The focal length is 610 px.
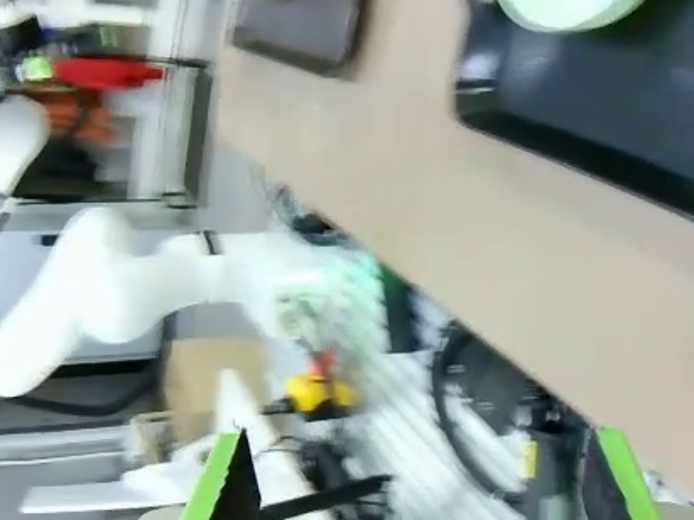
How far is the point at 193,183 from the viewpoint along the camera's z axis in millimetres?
4218

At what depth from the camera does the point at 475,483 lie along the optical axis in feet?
2.267

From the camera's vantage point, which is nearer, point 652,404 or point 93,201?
point 652,404

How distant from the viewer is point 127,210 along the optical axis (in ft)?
13.979

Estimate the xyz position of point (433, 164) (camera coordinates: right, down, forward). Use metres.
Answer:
(0.073, -0.082, 0.519)

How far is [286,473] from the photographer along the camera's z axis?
3.463 ft

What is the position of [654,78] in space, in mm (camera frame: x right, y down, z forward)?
(182, -111, 323)

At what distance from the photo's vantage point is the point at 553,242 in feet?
1.328

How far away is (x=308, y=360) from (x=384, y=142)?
53.6cm

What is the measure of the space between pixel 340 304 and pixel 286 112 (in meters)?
0.323

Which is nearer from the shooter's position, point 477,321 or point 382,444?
point 477,321

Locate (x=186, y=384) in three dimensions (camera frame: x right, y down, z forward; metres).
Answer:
(-0.786, 0.596, 2.869)

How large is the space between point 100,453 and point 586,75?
164.19 inches

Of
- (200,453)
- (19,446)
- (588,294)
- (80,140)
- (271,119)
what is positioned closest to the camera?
(588,294)

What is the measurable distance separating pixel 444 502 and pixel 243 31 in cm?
74.6

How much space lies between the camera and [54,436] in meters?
3.914

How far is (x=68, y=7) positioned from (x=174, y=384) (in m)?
2.774

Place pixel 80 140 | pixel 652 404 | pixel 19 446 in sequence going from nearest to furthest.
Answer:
pixel 652 404 < pixel 19 446 < pixel 80 140

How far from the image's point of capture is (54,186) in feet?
13.336

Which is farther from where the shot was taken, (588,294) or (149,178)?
(149,178)

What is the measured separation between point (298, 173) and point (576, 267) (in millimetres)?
440

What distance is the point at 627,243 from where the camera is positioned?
350 mm

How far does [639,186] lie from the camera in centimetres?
31.5
